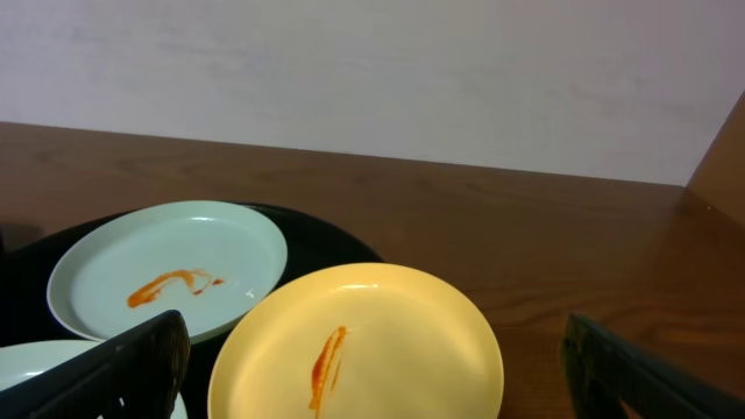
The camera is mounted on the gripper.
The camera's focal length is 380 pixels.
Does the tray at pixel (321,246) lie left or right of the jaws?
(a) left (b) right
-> a
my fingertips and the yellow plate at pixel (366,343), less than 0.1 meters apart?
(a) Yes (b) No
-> b
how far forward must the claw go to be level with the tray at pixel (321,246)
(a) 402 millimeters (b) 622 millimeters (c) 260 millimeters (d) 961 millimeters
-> c
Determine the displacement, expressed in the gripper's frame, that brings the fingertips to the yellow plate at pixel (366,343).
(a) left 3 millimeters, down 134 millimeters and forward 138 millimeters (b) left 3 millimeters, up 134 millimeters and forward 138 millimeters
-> a
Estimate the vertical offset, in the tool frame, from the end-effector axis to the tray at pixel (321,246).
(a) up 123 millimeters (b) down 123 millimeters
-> b
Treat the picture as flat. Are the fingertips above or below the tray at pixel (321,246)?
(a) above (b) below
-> b
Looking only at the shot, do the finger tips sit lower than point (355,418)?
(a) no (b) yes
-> a
